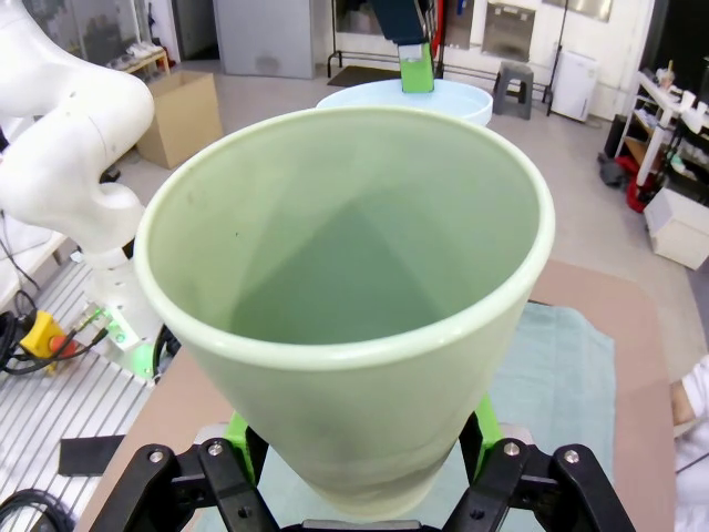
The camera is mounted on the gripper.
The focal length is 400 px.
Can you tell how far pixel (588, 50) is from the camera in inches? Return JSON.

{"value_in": 105.2}

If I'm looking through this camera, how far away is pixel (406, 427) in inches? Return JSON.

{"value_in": 2.9}

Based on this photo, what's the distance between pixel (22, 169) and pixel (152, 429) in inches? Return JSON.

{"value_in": 12.3}

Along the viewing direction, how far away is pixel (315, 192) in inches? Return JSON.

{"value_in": 4.6}

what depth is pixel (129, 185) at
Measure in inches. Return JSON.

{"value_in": 88.1}

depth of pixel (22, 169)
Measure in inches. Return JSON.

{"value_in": 12.1}

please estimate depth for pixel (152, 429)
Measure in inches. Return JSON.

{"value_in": 14.2}

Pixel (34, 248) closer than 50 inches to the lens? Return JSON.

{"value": true}

